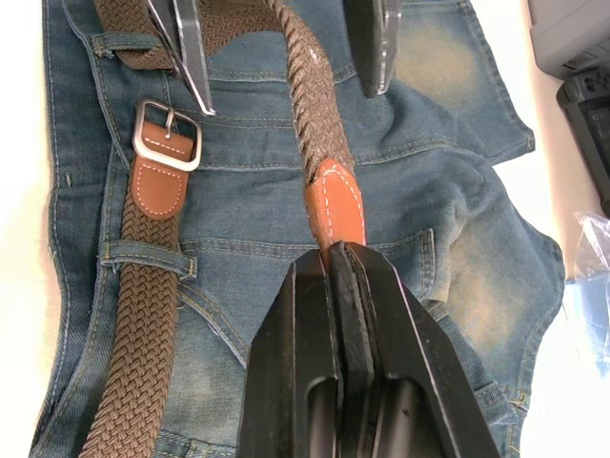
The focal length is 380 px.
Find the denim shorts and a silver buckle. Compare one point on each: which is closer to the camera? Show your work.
Denim shorts: pixel (429, 138), depth: about 33.3 cm
Silver buckle: pixel (143, 150), depth: about 21.3 cm
Compare the depths: 21.3 < 33.3
Closer: silver buckle
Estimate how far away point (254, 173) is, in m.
0.266
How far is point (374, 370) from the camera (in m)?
0.059
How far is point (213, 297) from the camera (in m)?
0.218
